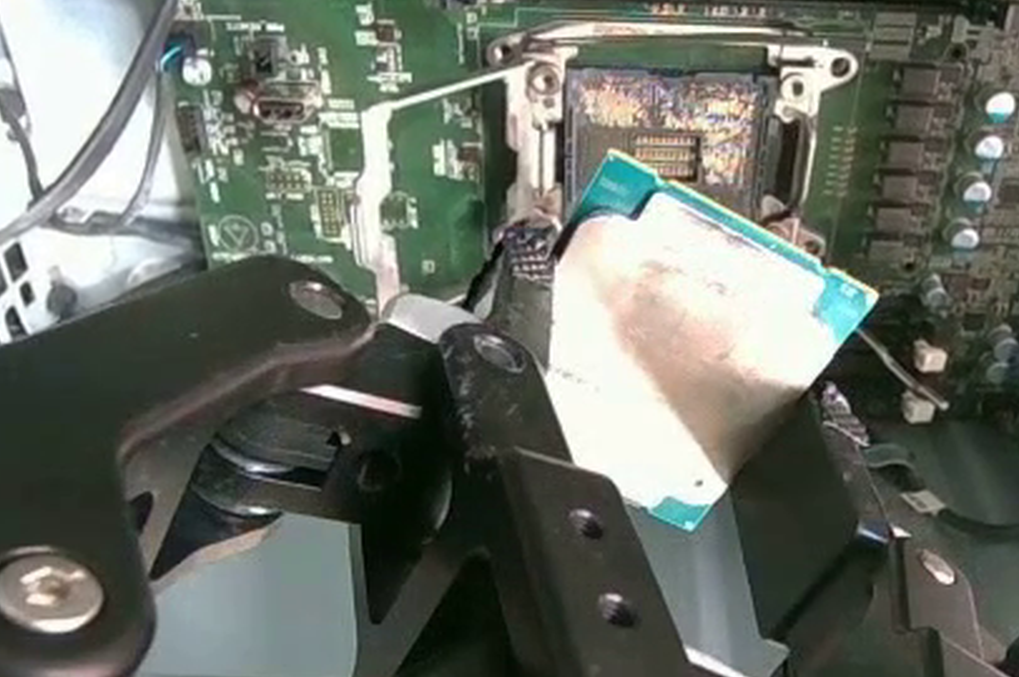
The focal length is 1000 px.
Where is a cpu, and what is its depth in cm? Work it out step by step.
Location: (704, 359)
Opposite edges: (552, 282), (777, 410)
Apparent size = √((777 − 552)² + (410 − 282)²) = 259 px
Actual size ≈ 3.8 cm
Distance from the camera = focal length × actual size / apparent size = 1000 × 3.8 / 259 = 14.7 cm
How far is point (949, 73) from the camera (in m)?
0.277
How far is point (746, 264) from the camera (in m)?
0.137
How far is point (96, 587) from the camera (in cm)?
6.2
